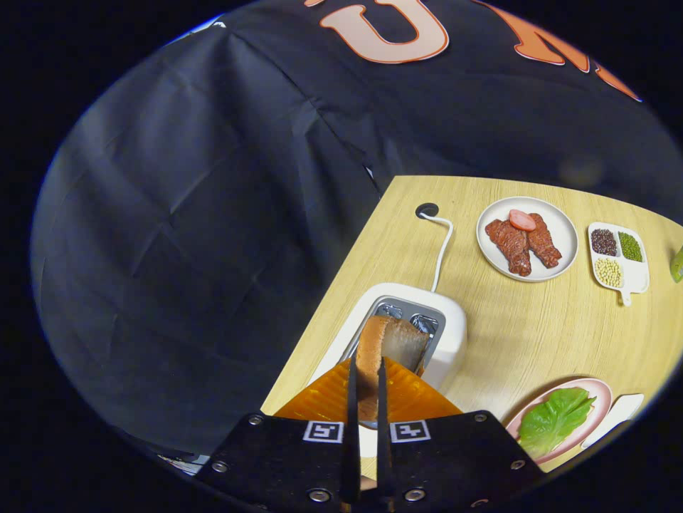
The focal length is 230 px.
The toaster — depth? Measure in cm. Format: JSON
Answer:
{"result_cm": 18.6}
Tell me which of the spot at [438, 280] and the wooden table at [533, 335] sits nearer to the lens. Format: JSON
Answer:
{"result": "wooden table at [533, 335]"}
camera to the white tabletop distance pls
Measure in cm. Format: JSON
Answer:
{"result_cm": null}
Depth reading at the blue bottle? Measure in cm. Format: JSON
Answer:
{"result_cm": null}
